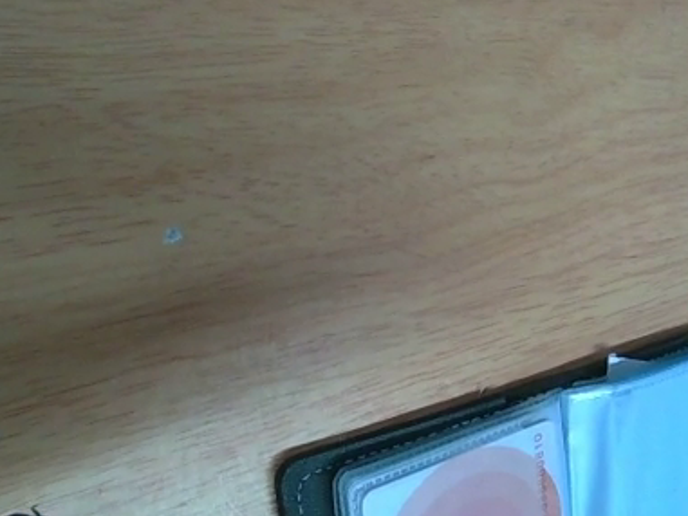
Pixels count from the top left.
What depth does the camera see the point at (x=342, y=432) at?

5.8 in

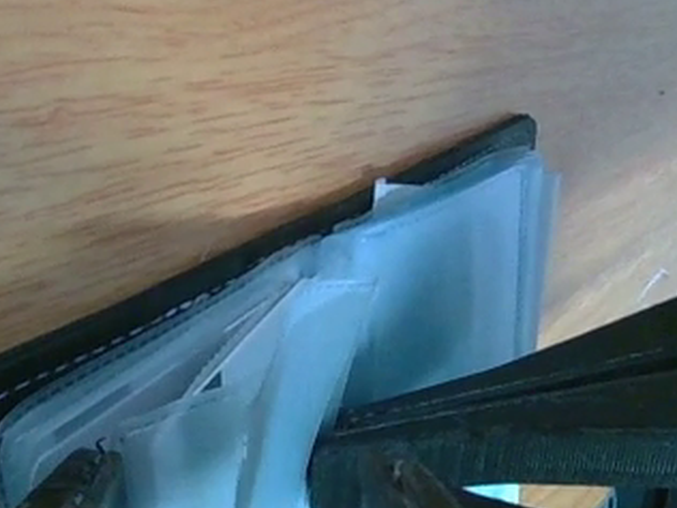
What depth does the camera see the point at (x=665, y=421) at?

5.1 in

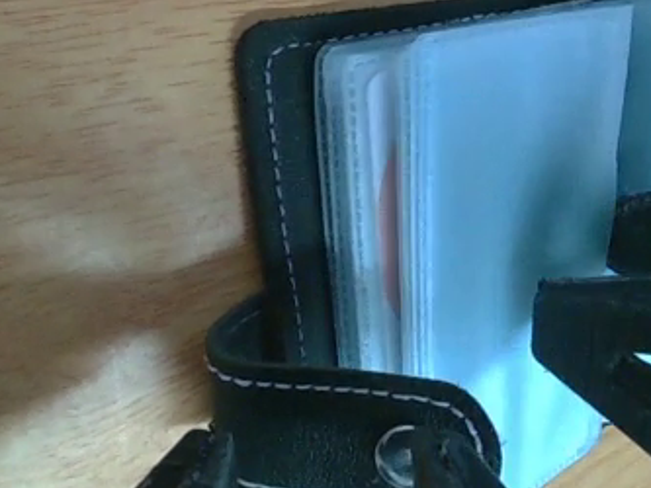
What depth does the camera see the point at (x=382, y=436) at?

4.2 in

